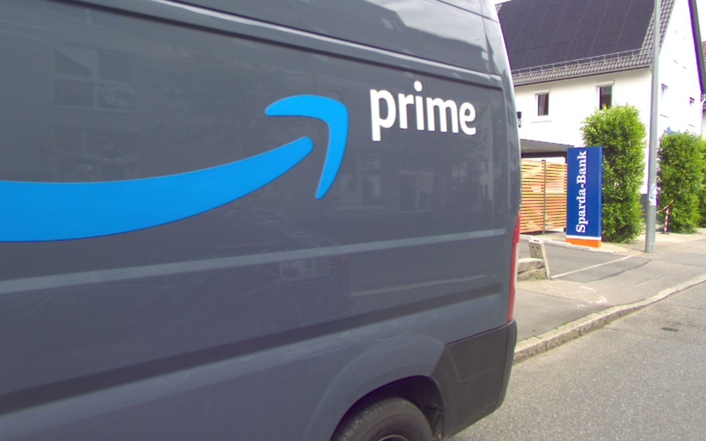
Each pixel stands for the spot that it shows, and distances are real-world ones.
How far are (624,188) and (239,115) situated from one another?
580 inches

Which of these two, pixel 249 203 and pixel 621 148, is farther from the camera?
pixel 621 148

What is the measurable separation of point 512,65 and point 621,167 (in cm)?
1357

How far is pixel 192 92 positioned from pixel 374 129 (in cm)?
93

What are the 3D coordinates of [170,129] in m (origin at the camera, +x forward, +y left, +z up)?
(1.35, 0.50, 0.24)

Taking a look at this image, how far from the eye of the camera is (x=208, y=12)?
4.97 ft

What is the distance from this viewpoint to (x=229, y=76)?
1431 mm

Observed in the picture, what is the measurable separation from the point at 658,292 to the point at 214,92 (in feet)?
28.2

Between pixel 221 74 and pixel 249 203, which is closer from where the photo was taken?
pixel 221 74

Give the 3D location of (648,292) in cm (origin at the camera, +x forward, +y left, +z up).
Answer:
(805, -448, -104)

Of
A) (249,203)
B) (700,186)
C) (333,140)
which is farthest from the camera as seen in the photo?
(700,186)

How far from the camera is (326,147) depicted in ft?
5.57

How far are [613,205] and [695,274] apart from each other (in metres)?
4.31

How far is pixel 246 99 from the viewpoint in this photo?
149cm

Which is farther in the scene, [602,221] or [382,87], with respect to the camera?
[602,221]

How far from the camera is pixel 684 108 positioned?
1052 inches

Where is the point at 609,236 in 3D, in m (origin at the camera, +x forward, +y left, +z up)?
(14.48, -7.06, -0.41)

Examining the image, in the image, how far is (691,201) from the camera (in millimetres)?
19016

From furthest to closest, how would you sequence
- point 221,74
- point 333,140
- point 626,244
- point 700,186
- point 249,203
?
1. point 700,186
2. point 626,244
3. point 333,140
4. point 249,203
5. point 221,74

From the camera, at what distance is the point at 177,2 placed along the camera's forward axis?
1.32 metres

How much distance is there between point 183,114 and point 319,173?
0.67 meters

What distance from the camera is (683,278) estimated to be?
949 cm

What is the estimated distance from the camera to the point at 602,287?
8144mm
